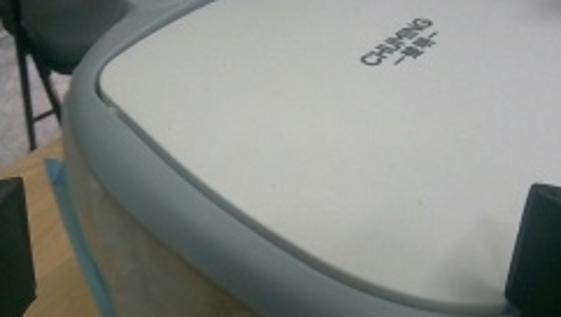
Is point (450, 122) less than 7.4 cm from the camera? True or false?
False

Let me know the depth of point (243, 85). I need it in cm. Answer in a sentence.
From the lens, point (243, 85) is about 15.0 cm away.

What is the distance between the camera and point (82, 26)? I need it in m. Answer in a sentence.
The camera sees point (82, 26) at a depth of 1.066 m.

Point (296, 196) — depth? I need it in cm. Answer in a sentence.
The camera sees point (296, 196) at a depth of 11.8 cm.

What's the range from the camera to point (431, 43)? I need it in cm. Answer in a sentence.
From the viewpoint of this photo, point (431, 43) is 16.8 cm away.

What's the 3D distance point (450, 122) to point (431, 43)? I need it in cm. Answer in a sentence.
The distance from point (450, 122) to point (431, 43) is 4.0 cm.

